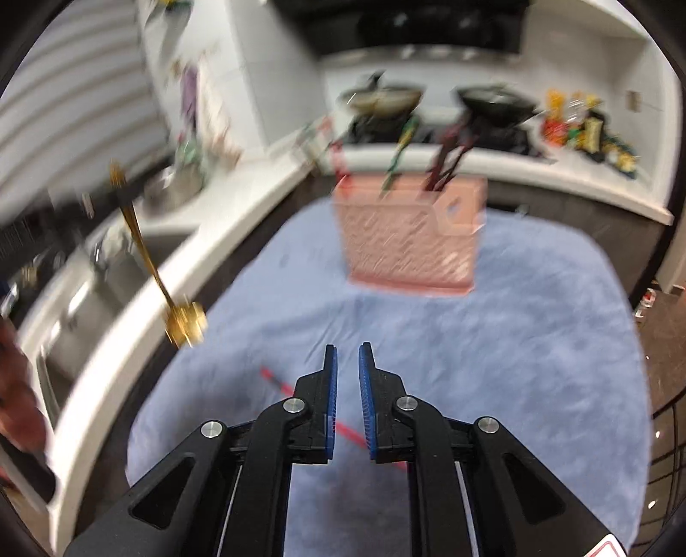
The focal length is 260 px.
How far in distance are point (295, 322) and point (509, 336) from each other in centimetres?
28.6

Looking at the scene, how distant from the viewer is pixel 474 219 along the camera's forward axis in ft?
0.999

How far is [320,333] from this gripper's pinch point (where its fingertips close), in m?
0.220

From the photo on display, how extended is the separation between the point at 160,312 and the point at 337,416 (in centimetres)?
33.6

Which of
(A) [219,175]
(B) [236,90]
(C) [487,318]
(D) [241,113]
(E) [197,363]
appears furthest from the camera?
(A) [219,175]

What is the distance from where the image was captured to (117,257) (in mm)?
606

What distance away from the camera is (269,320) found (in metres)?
0.378

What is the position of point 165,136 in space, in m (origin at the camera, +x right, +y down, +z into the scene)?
(-0.748, -0.631, 0.786)

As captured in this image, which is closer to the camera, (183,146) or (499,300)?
(499,300)

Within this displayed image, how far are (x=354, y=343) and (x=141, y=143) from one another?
42.92 inches

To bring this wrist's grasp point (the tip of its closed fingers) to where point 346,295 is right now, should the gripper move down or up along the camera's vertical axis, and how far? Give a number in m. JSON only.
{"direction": "up", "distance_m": 0.025}

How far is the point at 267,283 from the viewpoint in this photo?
0.443 m

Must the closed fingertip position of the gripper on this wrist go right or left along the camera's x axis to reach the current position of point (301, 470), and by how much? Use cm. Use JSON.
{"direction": "left", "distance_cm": 4.5}

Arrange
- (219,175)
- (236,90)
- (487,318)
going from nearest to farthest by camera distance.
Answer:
(487,318) → (236,90) → (219,175)

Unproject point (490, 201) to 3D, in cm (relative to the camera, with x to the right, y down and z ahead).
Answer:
(42.4, -25.1, 66.1)

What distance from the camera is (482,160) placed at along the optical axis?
59.1 centimetres

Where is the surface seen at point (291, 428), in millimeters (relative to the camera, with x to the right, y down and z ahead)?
(-16, 42, 71)

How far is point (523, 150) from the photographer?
0.626m

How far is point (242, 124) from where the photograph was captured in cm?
71.4

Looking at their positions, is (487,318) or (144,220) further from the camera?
(144,220)

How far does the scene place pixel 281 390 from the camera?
0.293m

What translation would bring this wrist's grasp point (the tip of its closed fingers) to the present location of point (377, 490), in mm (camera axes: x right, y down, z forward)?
(30, 154, 66)

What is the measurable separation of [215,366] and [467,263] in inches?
14.44

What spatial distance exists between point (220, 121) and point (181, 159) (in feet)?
0.905

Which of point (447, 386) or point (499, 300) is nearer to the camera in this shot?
point (447, 386)

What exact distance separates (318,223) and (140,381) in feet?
1.552

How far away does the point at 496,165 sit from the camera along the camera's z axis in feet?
1.872
